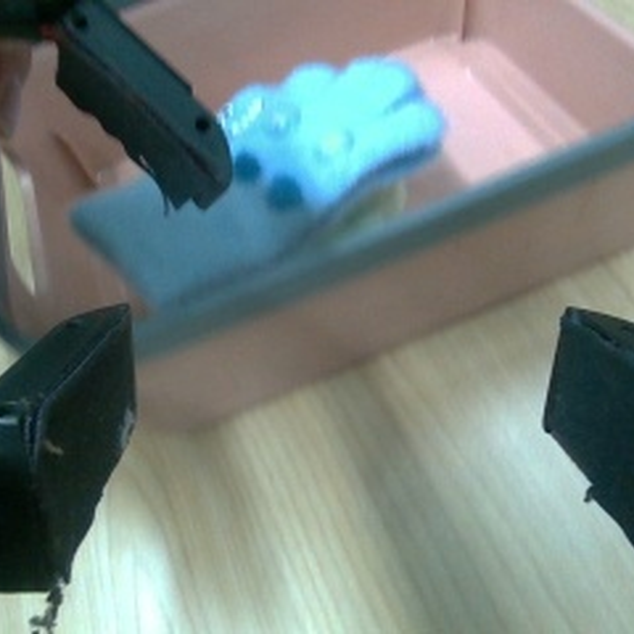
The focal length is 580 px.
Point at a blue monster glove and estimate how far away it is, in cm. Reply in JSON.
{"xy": [334, 133], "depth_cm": 20.7}
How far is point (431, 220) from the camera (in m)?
0.162
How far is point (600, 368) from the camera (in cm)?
8.2
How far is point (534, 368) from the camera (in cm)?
22.3
